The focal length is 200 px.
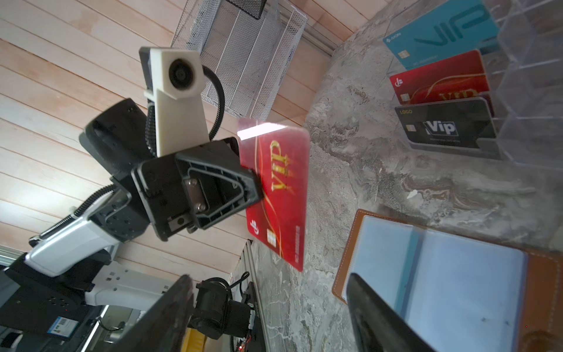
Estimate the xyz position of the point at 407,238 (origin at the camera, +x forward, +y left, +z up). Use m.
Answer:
(0.192, -0.136, -0.060)

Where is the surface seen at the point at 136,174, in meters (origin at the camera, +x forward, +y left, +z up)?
(0.152, 0.101, -0.001)

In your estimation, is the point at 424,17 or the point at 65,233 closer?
the point at 424,17

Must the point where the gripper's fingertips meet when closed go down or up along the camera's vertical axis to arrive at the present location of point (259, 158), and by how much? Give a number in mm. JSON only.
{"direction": "up", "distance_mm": 58}

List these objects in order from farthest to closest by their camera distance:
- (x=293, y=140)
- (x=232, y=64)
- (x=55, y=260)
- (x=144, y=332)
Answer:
(x=232, y=64) → (x=55, y=260) → (x=293, y=140) → (x=144, y=332)

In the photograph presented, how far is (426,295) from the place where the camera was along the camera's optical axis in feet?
0.54

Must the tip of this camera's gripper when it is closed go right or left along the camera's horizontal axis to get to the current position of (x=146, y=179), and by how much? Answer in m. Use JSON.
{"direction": "left", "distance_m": 0.091}

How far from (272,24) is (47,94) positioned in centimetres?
70.6

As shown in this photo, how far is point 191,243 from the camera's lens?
2.434 feet

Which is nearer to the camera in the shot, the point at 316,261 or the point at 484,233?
the point at 484,233

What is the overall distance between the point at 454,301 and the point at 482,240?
50 millimetres

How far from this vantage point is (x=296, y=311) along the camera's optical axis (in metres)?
0.33

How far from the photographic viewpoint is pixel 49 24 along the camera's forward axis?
57.4 centimetres

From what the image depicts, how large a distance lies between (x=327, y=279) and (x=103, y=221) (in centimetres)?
31.1

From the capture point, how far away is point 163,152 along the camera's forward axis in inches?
6.54

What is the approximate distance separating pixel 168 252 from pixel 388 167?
2.514 ft

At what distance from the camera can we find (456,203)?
18.0cm

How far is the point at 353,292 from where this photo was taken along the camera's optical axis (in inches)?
3.65

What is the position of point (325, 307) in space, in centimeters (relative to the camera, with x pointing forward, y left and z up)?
(27.8, -8.1, -17.8)

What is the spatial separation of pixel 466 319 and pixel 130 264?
895 mm

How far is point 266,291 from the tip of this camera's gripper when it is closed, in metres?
0.42

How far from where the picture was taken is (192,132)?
0.18 m

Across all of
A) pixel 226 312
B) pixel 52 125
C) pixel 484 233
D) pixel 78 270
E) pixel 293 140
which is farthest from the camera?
pixel 52 125

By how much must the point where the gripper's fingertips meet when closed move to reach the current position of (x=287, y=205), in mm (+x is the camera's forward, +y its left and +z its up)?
(15, -12, 33)

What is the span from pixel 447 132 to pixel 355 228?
13.4 centimetres

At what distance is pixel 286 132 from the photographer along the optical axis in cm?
9.4

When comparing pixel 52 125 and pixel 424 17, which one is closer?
pixel 424 17
